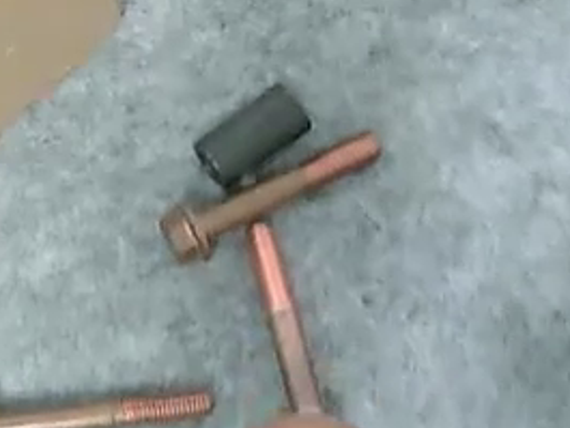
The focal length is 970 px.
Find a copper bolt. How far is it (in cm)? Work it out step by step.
Pixel: (190, 231)
Endpoints: (168, 244), (378, 139)
Apparent size = sqrt((378 - 168)^2 + (244 - 139)^2) = 235 px
True size ≈ 7.6 cm
Distance = focal length * true size / apparent size = 970 * 7.6 / 235 = 31.4 cm
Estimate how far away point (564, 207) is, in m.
0.33
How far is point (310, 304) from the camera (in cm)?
31.3
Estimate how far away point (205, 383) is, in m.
0.30
